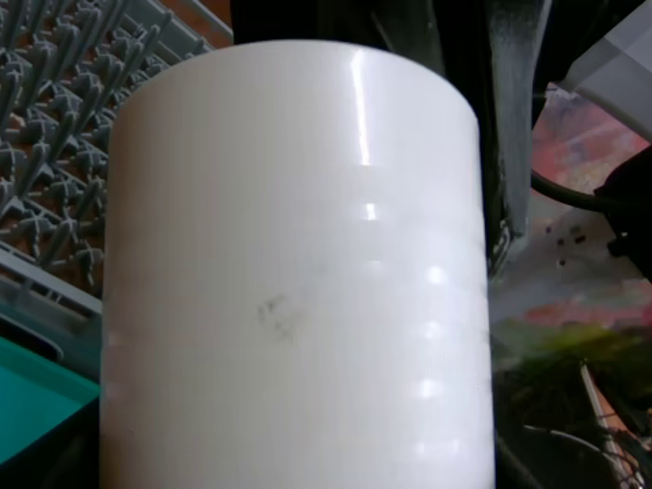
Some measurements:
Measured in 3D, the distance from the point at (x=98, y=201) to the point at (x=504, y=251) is 441 mm.
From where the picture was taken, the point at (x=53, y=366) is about 343 mm away.
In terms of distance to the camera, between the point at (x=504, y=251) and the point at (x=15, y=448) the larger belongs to the point at (x=15, y=448).
